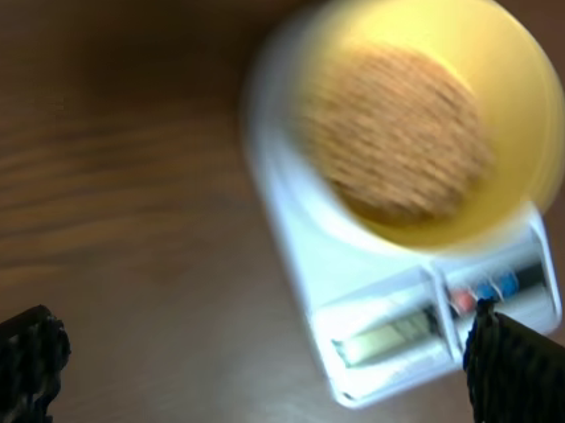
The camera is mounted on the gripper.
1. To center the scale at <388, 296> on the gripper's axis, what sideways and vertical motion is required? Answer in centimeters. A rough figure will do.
7 cm right, then 9 cm down
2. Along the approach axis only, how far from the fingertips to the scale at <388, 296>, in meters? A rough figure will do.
0.12 m
